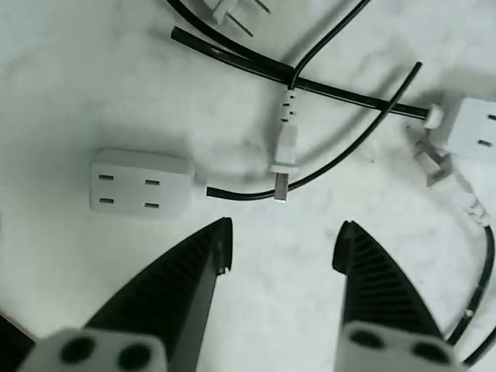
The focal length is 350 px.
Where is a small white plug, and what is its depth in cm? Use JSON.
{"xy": [284, 166], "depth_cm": 16.7}
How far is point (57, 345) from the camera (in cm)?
7.2
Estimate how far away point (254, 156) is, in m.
0.18
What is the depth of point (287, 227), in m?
0.20
